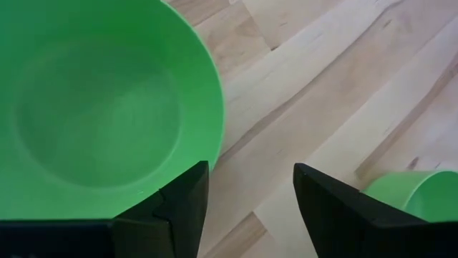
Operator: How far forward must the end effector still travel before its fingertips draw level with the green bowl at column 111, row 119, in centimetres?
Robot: That'd be 3.4 cm.
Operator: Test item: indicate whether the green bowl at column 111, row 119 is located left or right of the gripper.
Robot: Left.
